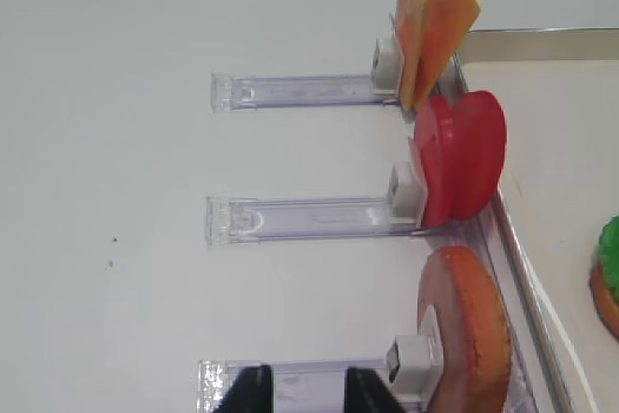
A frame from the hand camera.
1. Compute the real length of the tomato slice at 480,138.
I make the tomato slice at 480,138 about 7.6 cm.
